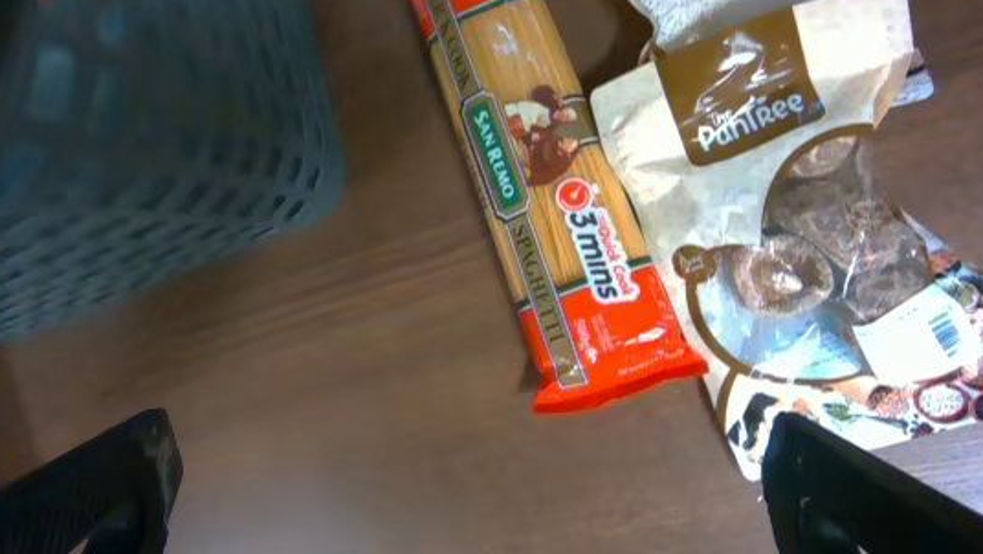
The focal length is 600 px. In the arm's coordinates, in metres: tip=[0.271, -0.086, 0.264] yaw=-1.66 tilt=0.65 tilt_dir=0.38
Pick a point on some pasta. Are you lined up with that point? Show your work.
Pasta: pixel (552, 206)
Where the gripper would land if it went straight down: (621, 347)
Error right in the picture ≈ -0.036 m
Error up in the picture ≈ 0.079 m
Picture right, in the arm's axes = (cos(yaw), sin(yaw)) = (cos(-1.66), sin(-1.66)) = (-0.089, -0.996)
Picture up, in the arm's axes = (-sin(yaw), cos(yaw)) = (0.996, -0.089)
Move = error right · picture right + error up · picture up = -0.036 · (-0.089, -0.996) + 0.079 · (0.996, -0.089) = (0.082, 0.029) m
New position = tip + move = (0.271, -0.086) + (0.082, 0.029) = (0.353, -0.057) m
Length of the move = √(0.082² + 0.029²) = 0.087 m
Lined up (within 0.02 m)? 0.087 ≥ 0.02, so no
